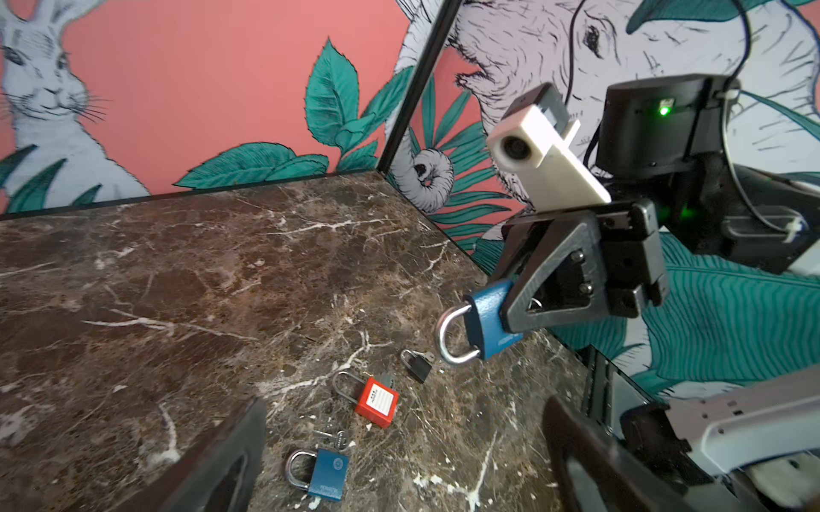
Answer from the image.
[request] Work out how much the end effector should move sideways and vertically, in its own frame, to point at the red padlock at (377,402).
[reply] left 2.8 cm; down 23.9 cm
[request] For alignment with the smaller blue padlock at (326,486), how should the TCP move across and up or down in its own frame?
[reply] left 7.4 cm; down 24.3 cm
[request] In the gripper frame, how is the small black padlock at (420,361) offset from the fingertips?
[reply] right 3.2 cm; down 25.8 cm; forward 26.0 cm
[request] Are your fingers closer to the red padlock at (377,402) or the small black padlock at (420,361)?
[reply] the red padlock
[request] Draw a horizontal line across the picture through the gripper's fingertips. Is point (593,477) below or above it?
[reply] below
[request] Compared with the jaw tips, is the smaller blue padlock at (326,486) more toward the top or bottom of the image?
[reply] bottom
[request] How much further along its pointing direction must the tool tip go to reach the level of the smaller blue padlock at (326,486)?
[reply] 9.7 cm
